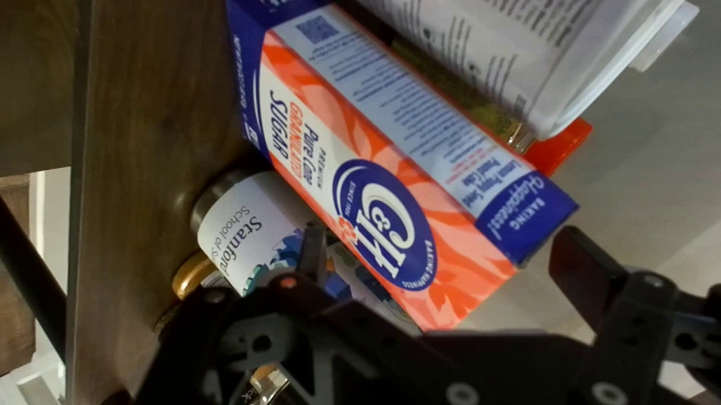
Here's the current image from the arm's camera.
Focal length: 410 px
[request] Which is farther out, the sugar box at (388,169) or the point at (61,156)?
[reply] The point at (61,156) is further away.
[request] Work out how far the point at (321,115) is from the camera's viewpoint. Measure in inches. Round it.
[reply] About 7 in from the camera.
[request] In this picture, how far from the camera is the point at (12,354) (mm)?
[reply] 1896 mm.
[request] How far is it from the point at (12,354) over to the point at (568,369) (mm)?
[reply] 2536 mm or so.
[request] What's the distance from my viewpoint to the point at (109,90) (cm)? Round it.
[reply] The point at (109,90) sits about 18 cm away.
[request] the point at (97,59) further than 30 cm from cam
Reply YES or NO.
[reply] NO
